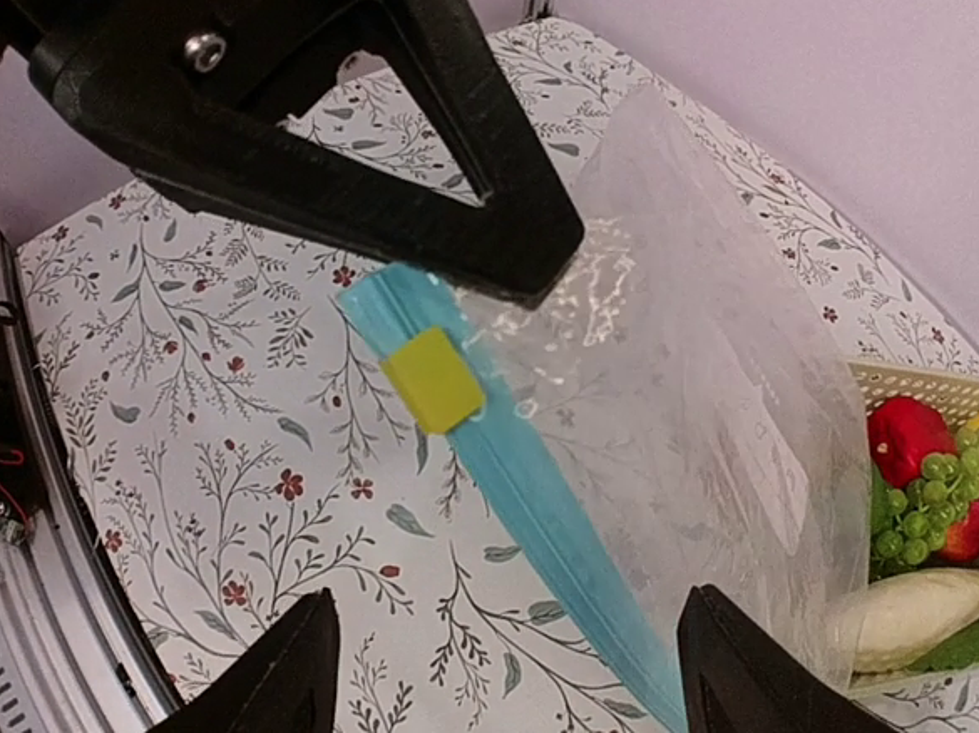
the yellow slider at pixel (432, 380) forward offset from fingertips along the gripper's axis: 0.4in
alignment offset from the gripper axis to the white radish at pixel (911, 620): right 9.6in, down 7.0in
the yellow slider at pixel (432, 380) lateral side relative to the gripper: left
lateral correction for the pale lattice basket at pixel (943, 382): right 12.8in
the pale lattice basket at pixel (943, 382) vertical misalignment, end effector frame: down 3.5in
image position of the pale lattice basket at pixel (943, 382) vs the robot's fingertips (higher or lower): higher
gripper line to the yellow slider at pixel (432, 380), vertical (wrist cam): up 1.7in
